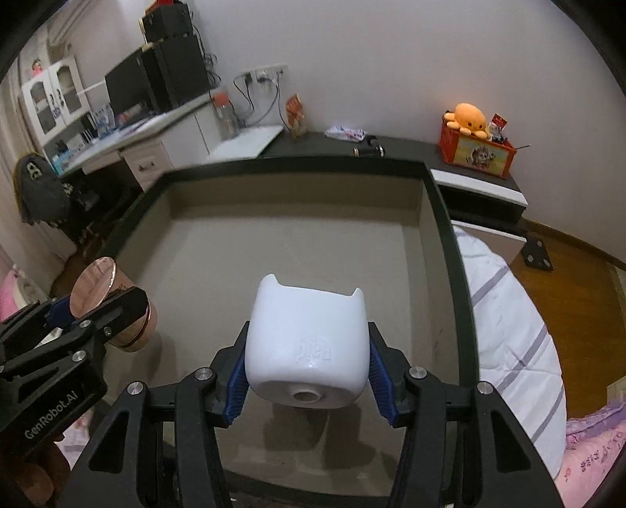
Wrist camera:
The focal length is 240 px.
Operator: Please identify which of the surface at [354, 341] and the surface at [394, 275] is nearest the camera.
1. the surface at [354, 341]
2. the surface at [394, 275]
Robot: 1
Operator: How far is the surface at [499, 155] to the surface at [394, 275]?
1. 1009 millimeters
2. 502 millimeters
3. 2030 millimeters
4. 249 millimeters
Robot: 1
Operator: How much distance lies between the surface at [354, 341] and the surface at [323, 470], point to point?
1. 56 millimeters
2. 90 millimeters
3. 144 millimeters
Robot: 2
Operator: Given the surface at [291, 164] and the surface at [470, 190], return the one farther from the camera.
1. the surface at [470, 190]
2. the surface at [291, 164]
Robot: 1
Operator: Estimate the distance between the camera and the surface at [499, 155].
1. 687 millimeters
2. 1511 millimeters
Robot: 1
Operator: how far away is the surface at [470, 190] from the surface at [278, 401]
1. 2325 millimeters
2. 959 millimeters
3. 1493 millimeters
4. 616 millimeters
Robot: 2
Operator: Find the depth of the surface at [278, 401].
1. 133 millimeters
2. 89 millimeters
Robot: 2
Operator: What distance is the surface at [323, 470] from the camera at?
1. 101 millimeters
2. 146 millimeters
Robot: 1
